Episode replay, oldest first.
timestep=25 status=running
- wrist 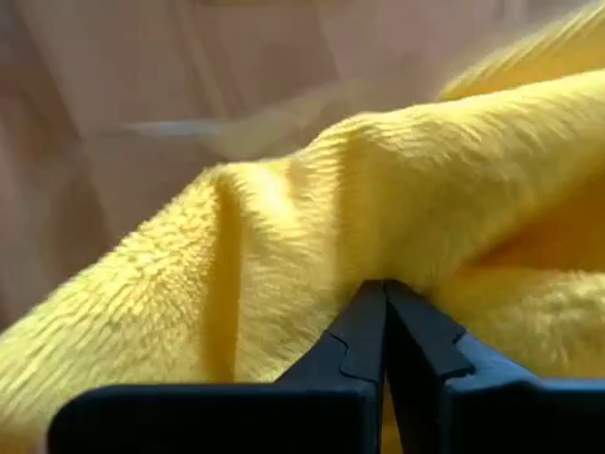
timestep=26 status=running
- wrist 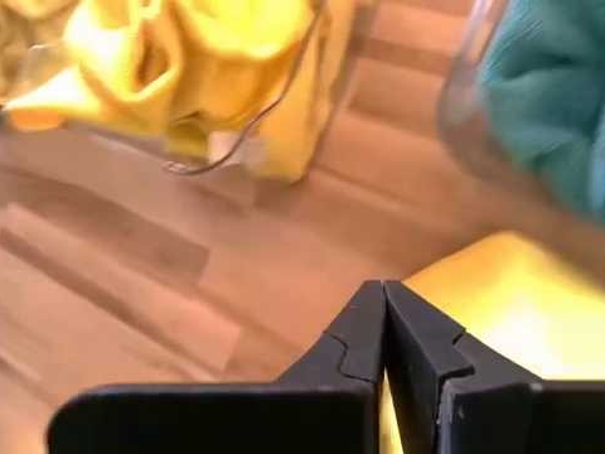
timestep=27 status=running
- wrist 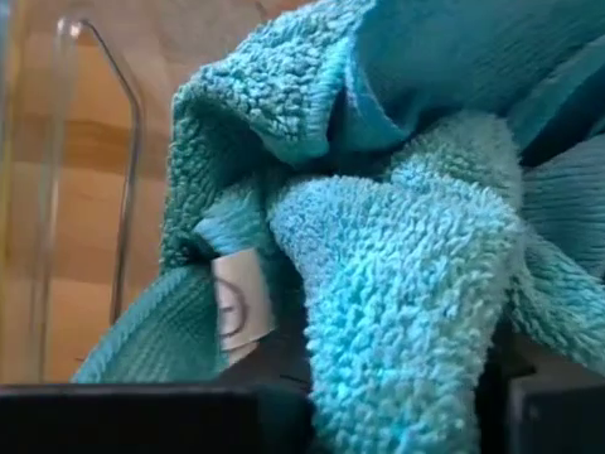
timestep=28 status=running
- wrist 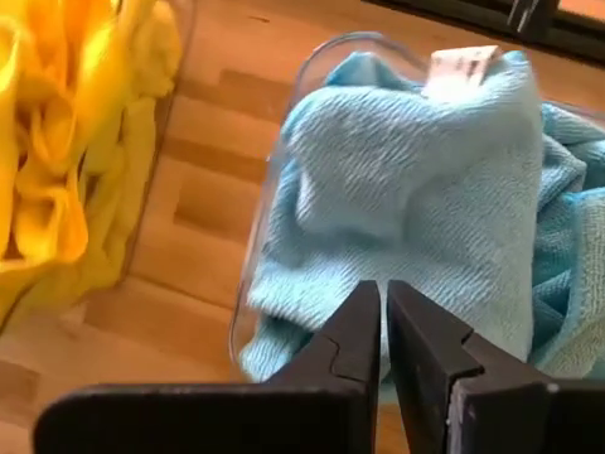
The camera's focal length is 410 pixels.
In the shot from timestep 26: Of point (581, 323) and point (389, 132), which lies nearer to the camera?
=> point (581, 323)
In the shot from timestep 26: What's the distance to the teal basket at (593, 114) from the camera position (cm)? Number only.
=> 19.7
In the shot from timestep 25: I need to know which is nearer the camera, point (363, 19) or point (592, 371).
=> point (592, 371)
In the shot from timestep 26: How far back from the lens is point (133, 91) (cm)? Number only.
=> 23.5
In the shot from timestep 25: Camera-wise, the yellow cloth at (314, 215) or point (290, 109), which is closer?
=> yellow cloth at (314, 215)
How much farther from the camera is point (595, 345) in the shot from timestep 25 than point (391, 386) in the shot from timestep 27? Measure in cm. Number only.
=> 2.2
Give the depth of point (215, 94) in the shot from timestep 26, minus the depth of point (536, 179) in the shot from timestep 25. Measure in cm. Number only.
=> 15.6
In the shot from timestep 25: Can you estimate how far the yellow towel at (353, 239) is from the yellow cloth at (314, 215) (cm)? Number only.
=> 1.1
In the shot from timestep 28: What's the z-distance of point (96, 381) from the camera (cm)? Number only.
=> 31.4
